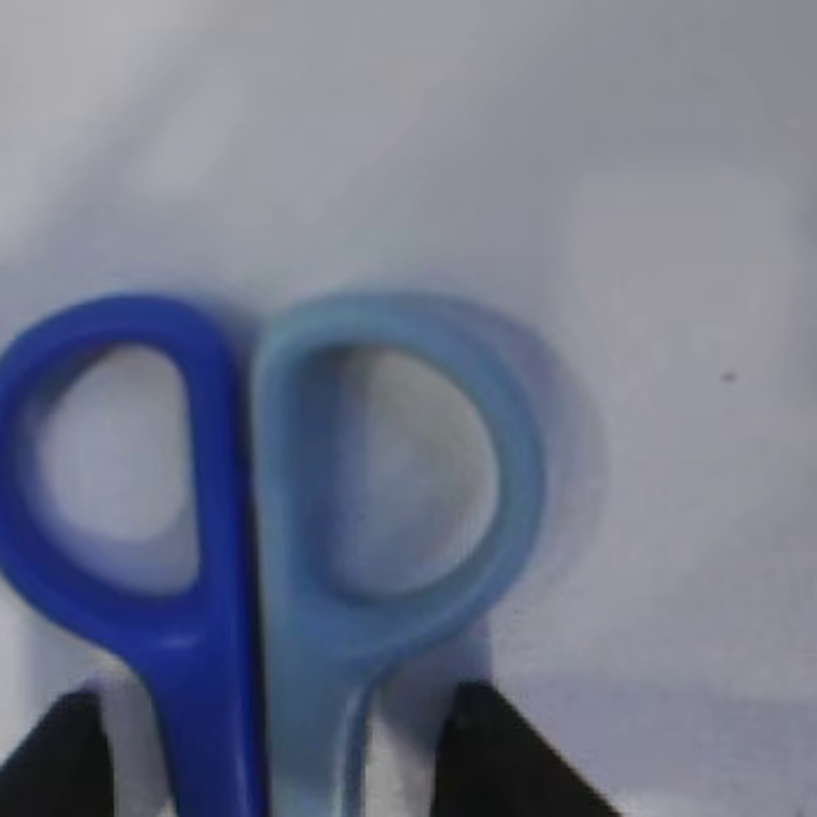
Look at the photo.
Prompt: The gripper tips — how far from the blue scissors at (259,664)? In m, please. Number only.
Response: 0.012

